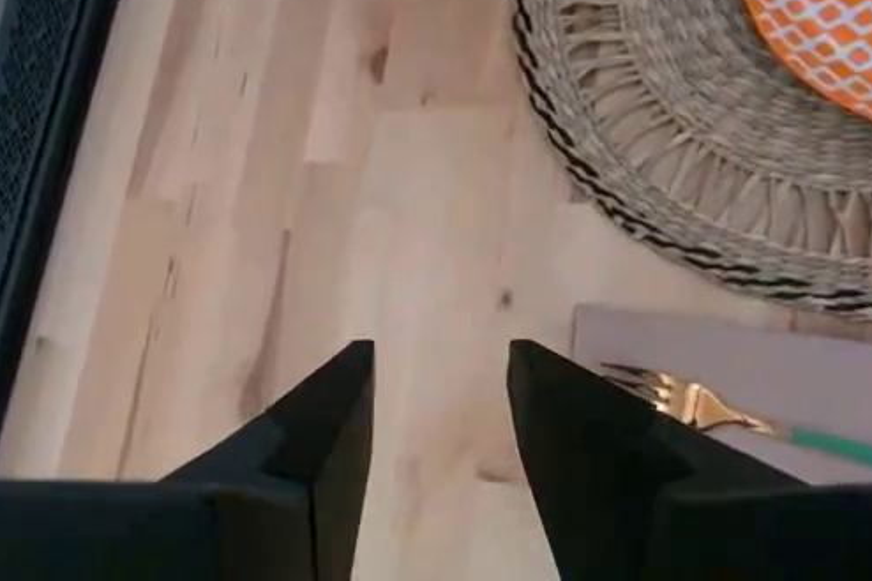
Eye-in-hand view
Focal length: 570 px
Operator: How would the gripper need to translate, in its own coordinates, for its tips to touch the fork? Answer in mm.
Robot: right by 136 mm / down by 103 mm / forward by 150 mm
